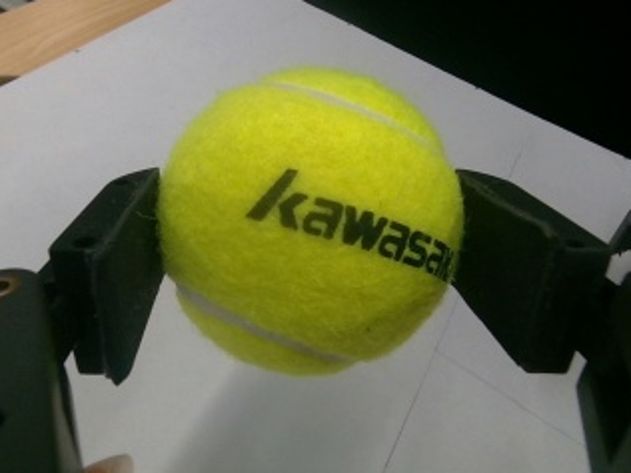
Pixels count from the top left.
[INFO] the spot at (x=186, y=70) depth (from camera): 31 cm.
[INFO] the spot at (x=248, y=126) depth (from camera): 7 cm.
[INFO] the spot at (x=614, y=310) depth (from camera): 7 cm.
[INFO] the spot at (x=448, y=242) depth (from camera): 8 cm.
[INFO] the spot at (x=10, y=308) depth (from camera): 6 cm.
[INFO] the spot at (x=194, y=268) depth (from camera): 7 cm.
